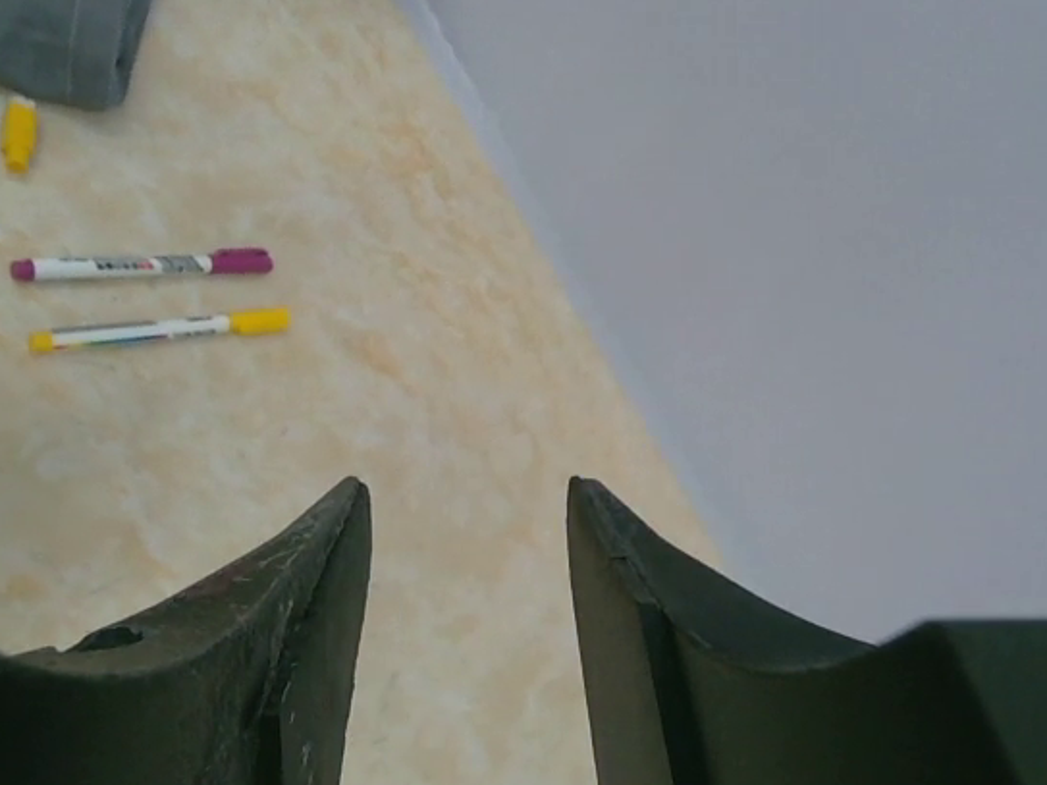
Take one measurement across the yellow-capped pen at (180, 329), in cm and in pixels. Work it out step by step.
Physical size ≈ 13.8 cm
Endpoints: (29, 343), (290, 319)
Size in the image = √((290 - 29)² + (343 - 319)²) = 262 px
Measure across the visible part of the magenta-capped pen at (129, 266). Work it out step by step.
Physical size ≈ 13.8 cm
Endpoints: (10, 273), (270, 259)
Size in the image = √((270 - 10)² + (273 - 259)²) = 260 px
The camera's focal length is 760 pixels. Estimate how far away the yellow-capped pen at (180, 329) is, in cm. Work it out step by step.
Distance from the camera = focal length · physical size / size in the image = 760 · 13.8 / 262 = 40.0 cm
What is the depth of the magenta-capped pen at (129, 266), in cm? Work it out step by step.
Distance from the camera = focal length · physical size / size in the image = 760 · 13.8 / 260 = 40.3 cm
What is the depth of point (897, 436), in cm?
60.7
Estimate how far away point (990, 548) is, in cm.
60.0
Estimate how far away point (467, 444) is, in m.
0.524
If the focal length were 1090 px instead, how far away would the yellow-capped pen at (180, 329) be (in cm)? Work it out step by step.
Distance from the camera = focal length · physical size / size in the image = 1090 · 13.8 / 262 = 57.4 cm
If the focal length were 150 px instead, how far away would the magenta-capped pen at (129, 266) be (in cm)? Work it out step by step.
Distance from the camera = focal length · physical size / size in the image = 150 · 13.8 / 260 = 8.0 cm
